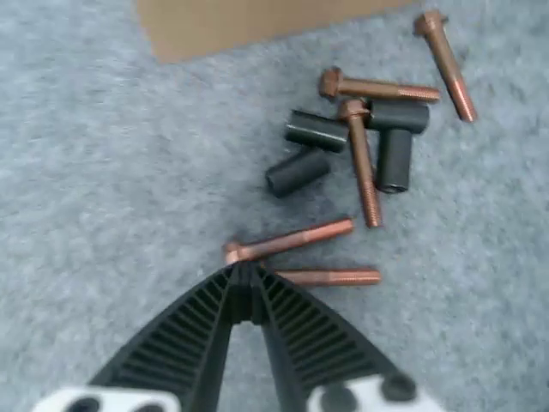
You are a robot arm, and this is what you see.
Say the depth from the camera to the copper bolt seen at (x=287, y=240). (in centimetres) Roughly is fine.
21 centimetres
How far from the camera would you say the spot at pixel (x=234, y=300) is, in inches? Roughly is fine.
5 inches
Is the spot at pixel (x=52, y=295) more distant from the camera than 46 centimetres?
no
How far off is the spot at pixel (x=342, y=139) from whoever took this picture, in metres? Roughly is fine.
0.22 metres
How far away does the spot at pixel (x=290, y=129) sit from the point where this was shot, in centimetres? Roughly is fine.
22 centimetres
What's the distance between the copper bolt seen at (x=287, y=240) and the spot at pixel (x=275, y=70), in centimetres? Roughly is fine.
11 centimetres
